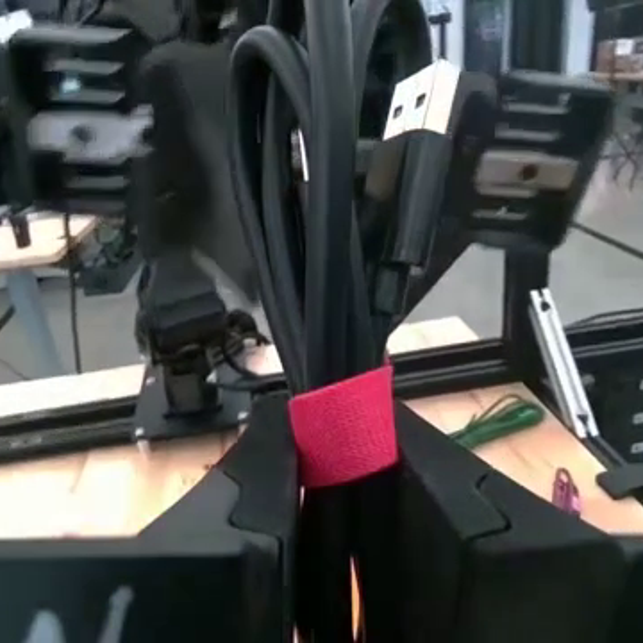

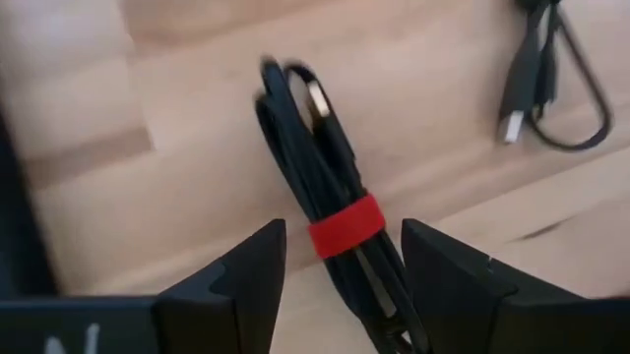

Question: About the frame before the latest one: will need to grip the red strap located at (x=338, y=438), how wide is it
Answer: 0.015 meters

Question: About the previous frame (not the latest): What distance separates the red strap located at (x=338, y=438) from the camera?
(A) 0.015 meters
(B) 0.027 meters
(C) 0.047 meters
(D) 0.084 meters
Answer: (D) 0.084 meters

